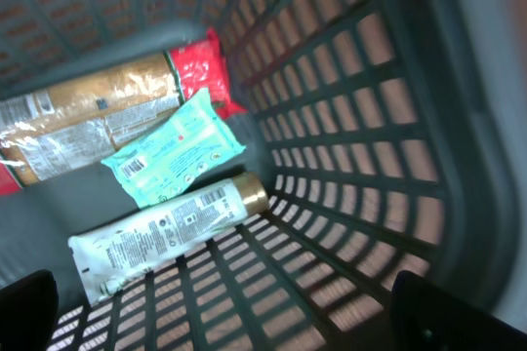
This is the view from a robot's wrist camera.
remaining TCP advance to the teal packet (millimeters):
228
remaining TCP advance to the dark grey basket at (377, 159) (millimeters):
116
the teal packet L-R distance from jaws (millimeters; use signs: + is left):
63
the dark grey basket L/R of the fingertips:
right
